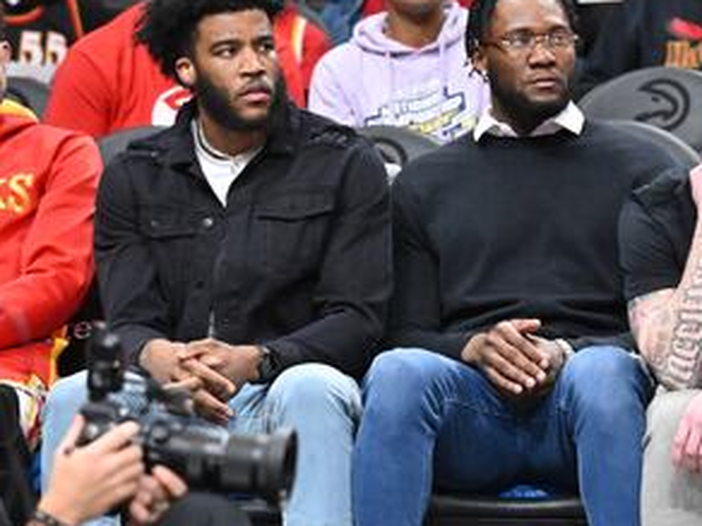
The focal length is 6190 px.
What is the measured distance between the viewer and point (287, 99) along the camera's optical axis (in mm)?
13723

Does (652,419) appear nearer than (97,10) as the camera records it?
Yes

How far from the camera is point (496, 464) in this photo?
43.0 ft

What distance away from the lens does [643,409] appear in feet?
42.2

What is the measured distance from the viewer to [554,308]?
44.6 feet

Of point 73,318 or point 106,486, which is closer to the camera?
point 106,486

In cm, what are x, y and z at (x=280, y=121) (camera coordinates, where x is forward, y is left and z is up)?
(1365, 16, 31)

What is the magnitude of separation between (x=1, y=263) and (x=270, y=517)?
1.37 meters

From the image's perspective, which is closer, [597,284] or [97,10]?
[597,284]

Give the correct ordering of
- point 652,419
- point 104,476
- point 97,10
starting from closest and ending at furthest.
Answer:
point 104,476 → point 652,419 → point 97,10

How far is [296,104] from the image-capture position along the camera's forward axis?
15122mm

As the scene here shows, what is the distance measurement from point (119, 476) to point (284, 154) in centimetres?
497

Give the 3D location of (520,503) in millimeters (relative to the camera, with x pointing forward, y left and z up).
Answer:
(12975, -356, -505)

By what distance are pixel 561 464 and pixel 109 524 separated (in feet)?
3.21

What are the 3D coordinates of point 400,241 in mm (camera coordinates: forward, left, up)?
(13838, -110, 48)

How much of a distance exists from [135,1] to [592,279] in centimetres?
657

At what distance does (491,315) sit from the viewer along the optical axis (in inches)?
536

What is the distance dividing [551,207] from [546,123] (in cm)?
22

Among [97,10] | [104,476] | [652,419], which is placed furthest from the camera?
[97,10]

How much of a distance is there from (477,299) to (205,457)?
487 centimetres

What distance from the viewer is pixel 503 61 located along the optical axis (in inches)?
545

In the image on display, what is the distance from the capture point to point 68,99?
16.3m

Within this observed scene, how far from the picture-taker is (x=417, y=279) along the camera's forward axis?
542 inches
